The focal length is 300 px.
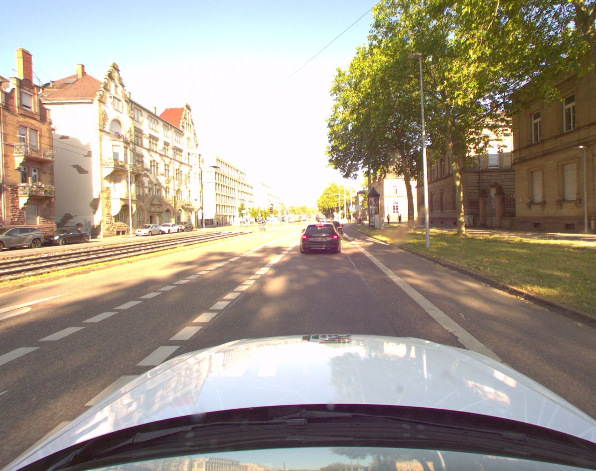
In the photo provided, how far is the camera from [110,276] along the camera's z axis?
29.4ft

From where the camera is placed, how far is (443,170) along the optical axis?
111 ft

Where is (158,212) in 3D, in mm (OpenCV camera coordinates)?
(-21859, -3668, 50390)

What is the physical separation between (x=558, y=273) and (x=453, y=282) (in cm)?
222

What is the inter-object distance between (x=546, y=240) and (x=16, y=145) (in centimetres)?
3844

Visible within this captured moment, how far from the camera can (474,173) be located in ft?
89.8

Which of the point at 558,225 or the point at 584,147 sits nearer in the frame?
the point at 584,147

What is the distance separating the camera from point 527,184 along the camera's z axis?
19.2 meters

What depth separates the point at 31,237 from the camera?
79.8ft

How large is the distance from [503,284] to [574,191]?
1498cm

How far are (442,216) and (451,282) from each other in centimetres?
3047

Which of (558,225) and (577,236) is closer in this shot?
(577,236)

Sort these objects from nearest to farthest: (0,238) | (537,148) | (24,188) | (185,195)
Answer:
(537,148) < (0,238) < (24,188) < (185,195)

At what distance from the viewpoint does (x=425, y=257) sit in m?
11.2

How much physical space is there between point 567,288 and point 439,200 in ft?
107

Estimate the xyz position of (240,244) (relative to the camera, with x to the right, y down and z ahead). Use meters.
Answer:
(-3.50, 0.53, 19.40)

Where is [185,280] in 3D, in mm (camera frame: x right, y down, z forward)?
(-2875, 1138, 8258)

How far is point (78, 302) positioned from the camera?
6254 millimetres

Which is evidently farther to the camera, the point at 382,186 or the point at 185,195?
the point at 382,186

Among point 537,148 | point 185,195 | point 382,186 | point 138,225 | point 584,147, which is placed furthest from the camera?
point 382,186

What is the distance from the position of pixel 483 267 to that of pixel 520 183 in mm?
16659

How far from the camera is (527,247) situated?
417 inches

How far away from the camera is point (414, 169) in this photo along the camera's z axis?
93.9ft
